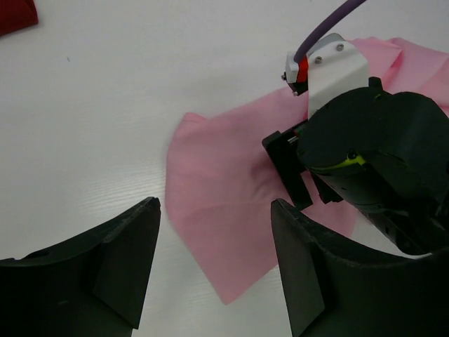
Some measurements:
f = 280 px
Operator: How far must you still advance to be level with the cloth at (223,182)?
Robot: The cloth at (223,182) is 13.8 cm ahead.
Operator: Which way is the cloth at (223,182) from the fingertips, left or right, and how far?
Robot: That's 0.2 cm to the right.
